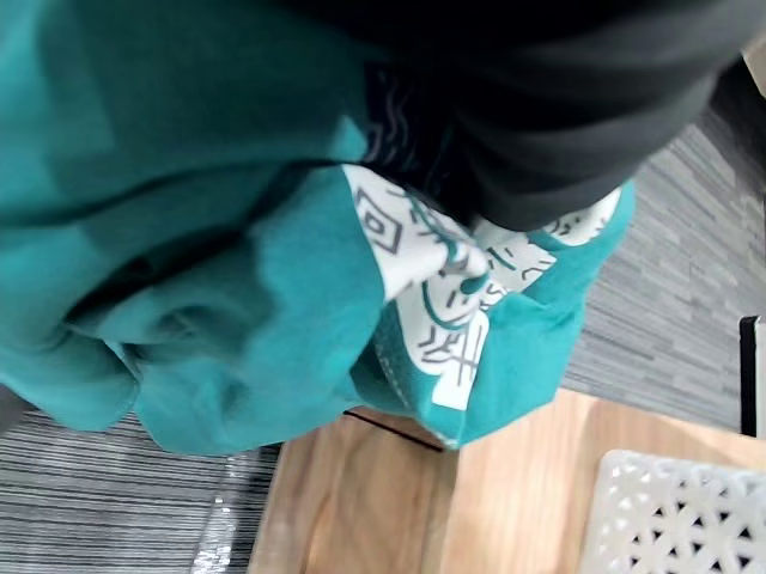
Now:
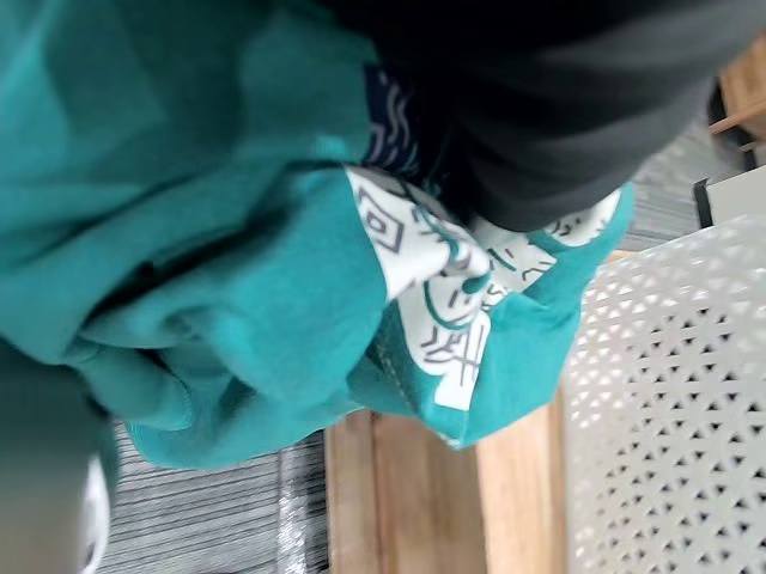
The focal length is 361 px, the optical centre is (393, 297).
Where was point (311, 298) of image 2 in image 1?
moved
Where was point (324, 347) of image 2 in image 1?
moved
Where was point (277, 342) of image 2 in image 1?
moved
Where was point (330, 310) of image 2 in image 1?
moved
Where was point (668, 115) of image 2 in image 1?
on the gripper
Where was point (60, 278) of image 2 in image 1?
moved
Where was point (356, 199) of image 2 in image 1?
moved
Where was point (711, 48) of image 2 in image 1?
on the gripper
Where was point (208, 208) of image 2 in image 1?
moved
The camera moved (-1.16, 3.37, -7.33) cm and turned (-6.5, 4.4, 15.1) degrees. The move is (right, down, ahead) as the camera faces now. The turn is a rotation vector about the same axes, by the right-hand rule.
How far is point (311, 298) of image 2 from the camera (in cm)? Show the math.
Match in image 1: it moved, so can't triangulate
Depth by eye ≈ 6.1 cm
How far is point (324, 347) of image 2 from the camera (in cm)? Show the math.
Match in image 1: it moved, so can't triangulate
Depth by eye ≈ 6.3 cm
